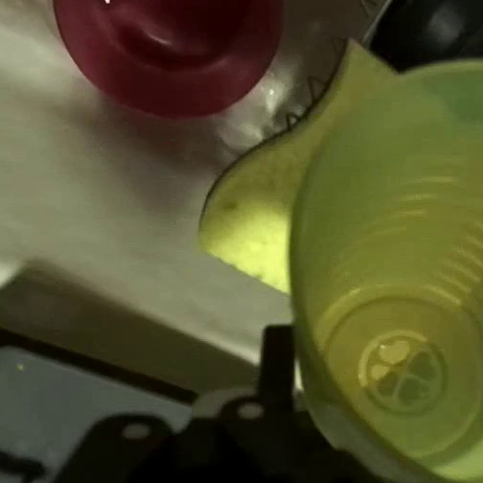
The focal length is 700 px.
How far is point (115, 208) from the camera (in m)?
0.390
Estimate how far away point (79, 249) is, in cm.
35.5
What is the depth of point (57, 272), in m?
0.339
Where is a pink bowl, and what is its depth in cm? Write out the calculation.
Pixel: (169, 9)
Edge pixels: (60, 31), (280, 31)
Apparent span = 280 - 60 = 220 px
Real span: about 12.0 cm
Depth = focal length * real span / apparent span = 700 * 12.0 / 220 = 38.2 cm
